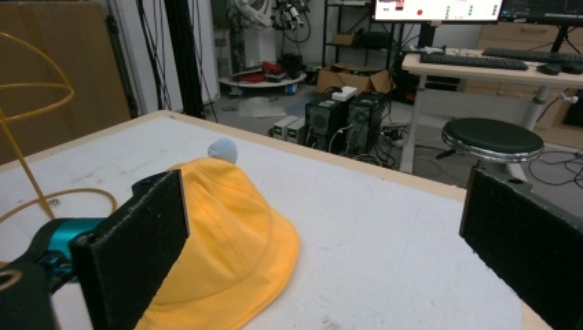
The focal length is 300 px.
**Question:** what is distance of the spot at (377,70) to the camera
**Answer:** approx. 283.4 cm

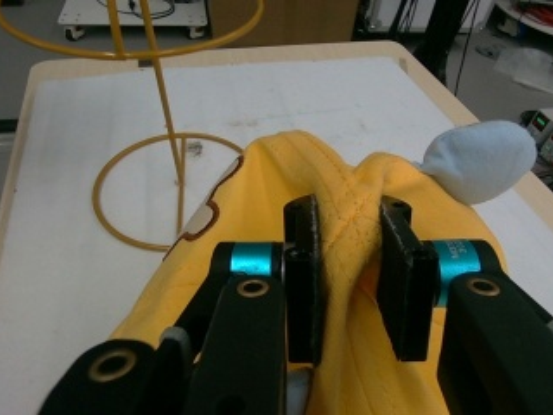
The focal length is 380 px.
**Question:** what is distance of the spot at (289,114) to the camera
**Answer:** approx. 47.9 cm

